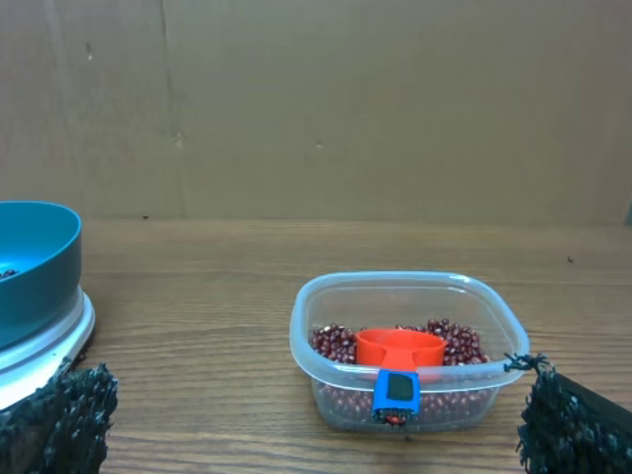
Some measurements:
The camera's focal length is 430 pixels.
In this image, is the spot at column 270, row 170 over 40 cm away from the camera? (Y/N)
Y.
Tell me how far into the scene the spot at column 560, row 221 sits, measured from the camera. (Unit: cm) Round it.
63 cm.
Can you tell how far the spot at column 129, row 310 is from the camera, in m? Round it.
0.43 m.
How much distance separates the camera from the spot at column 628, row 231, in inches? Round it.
24 in.
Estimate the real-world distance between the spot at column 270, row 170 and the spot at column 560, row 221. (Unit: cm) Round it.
44 cm.
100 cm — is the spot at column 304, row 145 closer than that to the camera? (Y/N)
Y.
